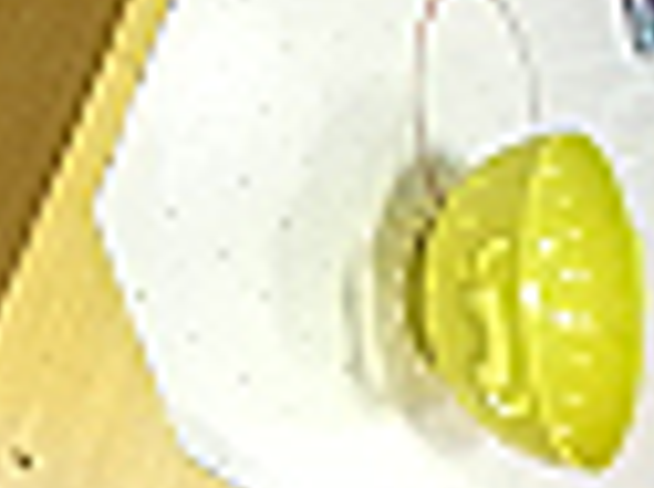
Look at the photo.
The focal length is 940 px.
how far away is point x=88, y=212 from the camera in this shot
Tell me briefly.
The camera is 0.210 metres from point x=88, y=212.
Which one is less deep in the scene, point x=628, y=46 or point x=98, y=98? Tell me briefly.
Pretty sure it's point x=98, y=98.
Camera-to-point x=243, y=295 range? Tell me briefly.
Maybe 0.287 metres.
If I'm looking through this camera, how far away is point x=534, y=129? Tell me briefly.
0.486 metres.
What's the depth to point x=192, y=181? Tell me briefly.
0.268 metres.
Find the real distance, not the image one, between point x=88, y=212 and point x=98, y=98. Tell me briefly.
Best guess: 0.027 metres.
